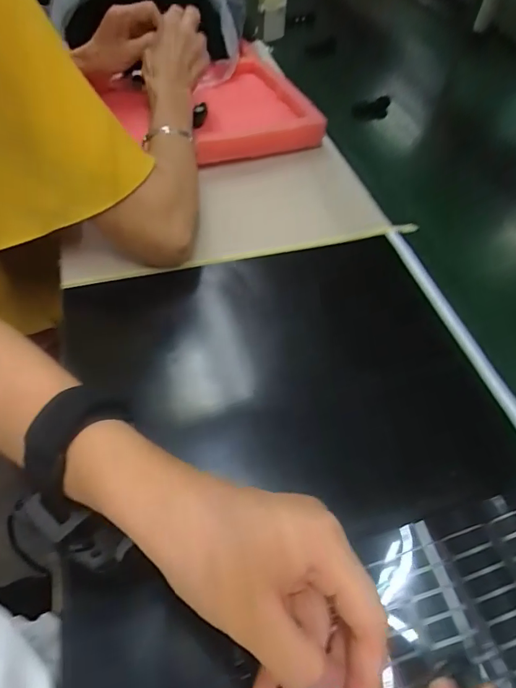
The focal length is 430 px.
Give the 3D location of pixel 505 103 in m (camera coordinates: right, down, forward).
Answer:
(0.593, -0.575, 1.036)

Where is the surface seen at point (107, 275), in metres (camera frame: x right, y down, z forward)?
(-0.155, -0.070, 0.444)

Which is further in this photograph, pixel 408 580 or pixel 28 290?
pixel 28 290

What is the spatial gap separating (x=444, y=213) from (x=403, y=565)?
1265 mm

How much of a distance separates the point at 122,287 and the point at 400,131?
1.22 meters

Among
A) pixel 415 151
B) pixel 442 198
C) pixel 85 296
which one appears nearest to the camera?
pixel 85 296

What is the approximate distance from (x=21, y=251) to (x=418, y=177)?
1.08 meters

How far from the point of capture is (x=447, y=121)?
1.06 metres

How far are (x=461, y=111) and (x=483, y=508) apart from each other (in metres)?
1.05

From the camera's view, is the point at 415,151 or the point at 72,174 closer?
the point at 72,174

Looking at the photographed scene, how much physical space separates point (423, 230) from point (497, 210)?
8.27 inches

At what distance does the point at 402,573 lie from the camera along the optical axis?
284 mm

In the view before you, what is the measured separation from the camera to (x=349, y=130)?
1.07 m

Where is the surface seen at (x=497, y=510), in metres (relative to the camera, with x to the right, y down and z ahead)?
(0.174, 0.120, 0.314)

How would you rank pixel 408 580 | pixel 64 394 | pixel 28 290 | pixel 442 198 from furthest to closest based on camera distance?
1. pixel 442 198
2. pixel 28 290
3. pixel 408 580
4. pixel 64 394

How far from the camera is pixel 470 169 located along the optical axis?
1.20m

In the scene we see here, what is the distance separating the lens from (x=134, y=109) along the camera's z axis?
65.8cm

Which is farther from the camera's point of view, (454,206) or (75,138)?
(454,206)

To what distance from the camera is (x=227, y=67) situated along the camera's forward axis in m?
0.66

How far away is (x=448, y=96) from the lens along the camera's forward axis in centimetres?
99.6

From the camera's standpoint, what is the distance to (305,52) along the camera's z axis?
0.84 m

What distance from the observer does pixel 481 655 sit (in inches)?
10.25

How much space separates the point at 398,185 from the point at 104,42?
0.90 m
